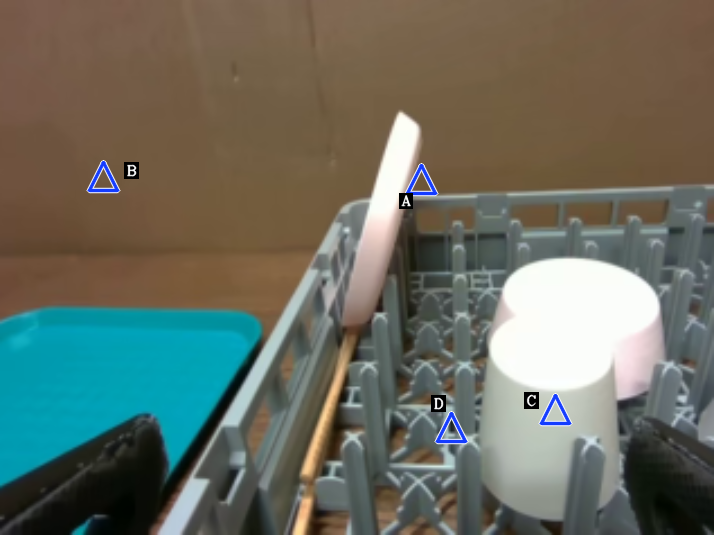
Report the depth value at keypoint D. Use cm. 32.6 cm.
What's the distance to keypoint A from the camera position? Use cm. 59.9 cm.
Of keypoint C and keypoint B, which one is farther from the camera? Keypoint B.
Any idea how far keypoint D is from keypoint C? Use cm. 12.7 cm.
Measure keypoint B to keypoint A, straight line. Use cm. 43.4 cm.
